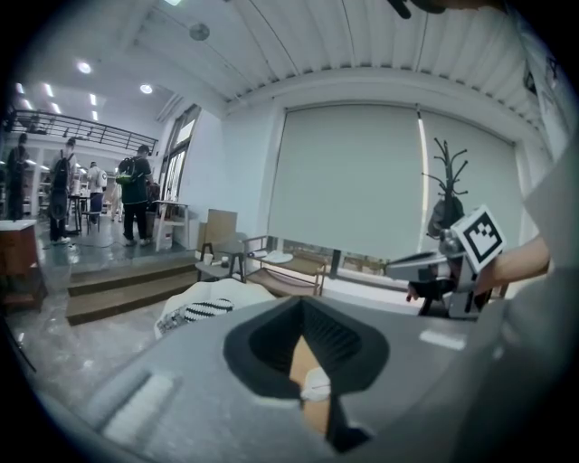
Need to know how much deeper pixel (215, 165) is than pixel (311, 157).
Answer:
About 0.42 meters.
Measure the straight-line distance from pixel (209, 260) to pixel (215, 165).
Answer:
1.54 meters
Of the two, pixel (361, 221) and pixel (211, 173), which one is farther back?
Answer:
Looks like pixel (211, 173).
Quick one: depth of pixel (170, 275)?
Answer:
1.32 meters from the camera.
Which is the more faraway one, pixel (209, 260) or pixel (195, 217)?
Answer:
Pixel (195, 217) lies farther out.
